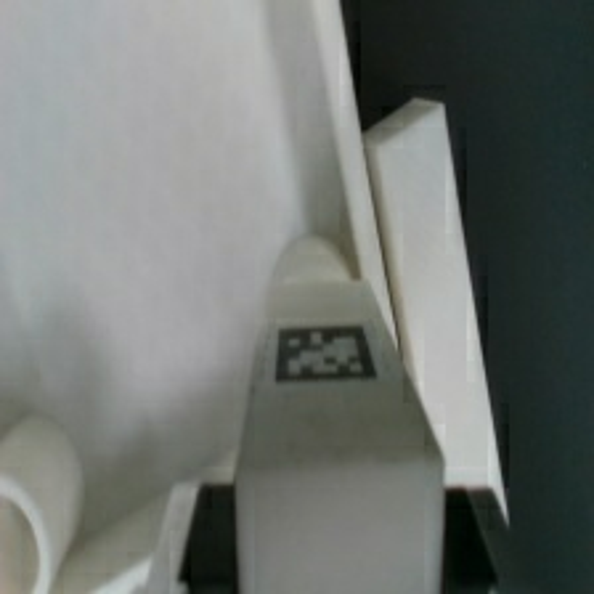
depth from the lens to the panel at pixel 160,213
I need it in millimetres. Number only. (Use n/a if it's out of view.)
150

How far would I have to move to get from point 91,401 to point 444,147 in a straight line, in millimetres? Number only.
137

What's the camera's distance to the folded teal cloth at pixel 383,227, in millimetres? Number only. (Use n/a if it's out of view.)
n/a

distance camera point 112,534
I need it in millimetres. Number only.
167

